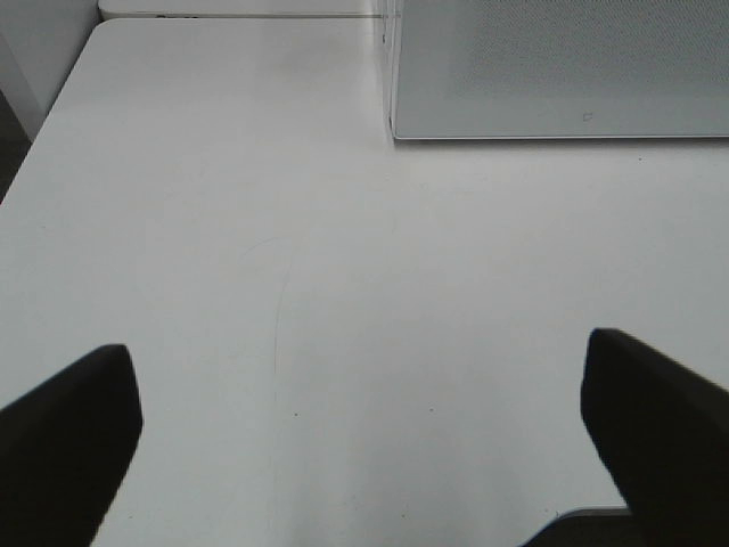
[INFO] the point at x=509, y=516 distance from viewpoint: 34cm
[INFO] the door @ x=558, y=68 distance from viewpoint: 50cm
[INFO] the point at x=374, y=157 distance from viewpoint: 56cm
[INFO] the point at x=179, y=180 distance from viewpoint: 54cm
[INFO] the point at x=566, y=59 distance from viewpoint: 49cm
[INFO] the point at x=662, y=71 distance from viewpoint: 50cm
